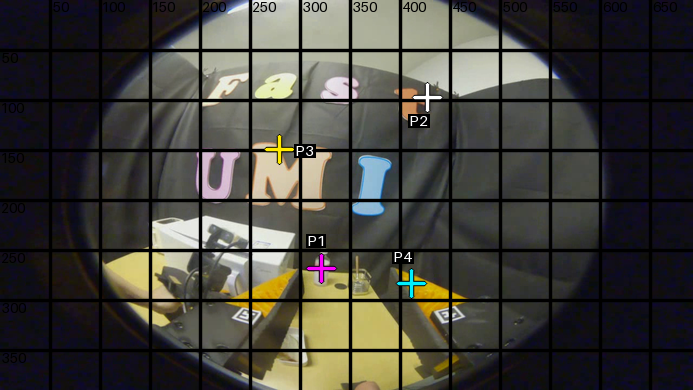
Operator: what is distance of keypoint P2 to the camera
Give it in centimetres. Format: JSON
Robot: {"result_cm": 79.2}
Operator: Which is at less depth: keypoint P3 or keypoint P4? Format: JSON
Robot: {"result": "keypoint P4"}
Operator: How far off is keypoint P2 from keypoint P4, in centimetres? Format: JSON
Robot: {"result_cm": 111.5}
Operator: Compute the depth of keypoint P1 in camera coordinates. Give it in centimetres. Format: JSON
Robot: {"result_cm": 67.0}
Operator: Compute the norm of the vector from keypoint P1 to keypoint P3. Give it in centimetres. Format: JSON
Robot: {"result_cm": 63.0}
